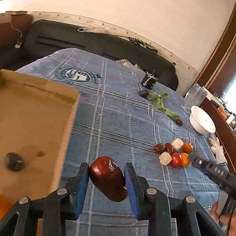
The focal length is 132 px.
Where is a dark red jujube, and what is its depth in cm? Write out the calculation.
Location: (107, 181)
Edges: (97, 189), (121, 170)
Size in pixels = √((121 − 97)² + (189 − 170)²) = 31 px
True size ≈ 2.7 cm
Depth = focal length × true size ÷ size in pixels = 132 × 2.7 ÷ 31 = 11.5 cm
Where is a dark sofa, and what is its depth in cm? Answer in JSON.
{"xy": [86, 42], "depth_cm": 107.9}
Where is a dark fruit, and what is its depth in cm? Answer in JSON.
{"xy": [14, 162], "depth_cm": 12.7}
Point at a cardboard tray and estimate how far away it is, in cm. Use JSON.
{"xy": [67, 138], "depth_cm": 17.1}
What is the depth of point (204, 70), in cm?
103.9
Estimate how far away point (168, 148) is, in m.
0.28
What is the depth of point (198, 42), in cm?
103.6
